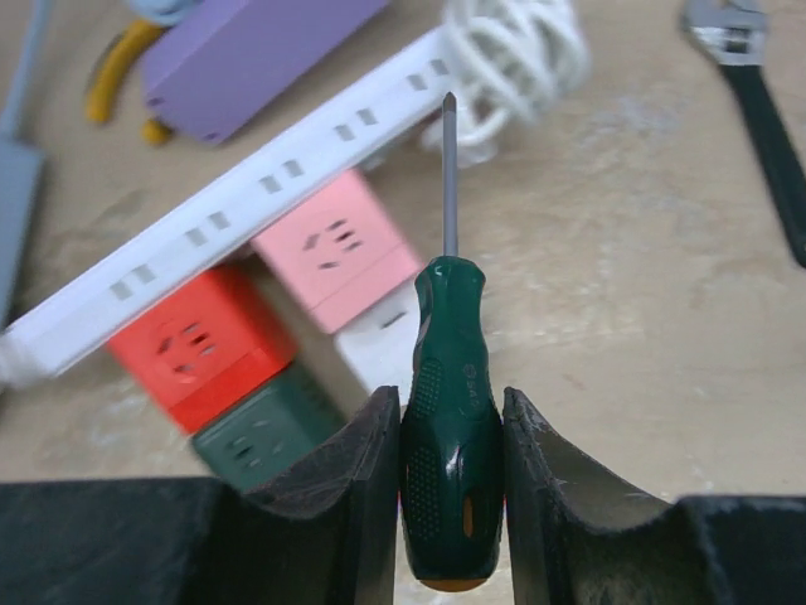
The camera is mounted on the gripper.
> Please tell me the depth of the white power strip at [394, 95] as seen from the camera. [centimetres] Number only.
25.4
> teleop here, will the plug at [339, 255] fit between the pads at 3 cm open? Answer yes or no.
No
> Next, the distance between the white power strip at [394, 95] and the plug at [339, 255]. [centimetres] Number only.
7.9
